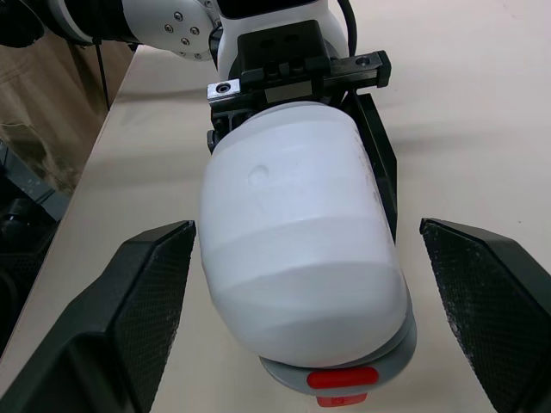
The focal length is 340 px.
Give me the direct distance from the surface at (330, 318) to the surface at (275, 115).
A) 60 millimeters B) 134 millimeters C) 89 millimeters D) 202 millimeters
A
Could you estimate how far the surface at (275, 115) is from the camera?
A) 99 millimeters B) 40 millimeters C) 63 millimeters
A
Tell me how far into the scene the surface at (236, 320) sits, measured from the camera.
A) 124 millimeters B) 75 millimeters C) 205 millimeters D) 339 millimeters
B
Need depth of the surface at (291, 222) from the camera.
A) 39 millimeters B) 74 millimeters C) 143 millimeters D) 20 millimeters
B
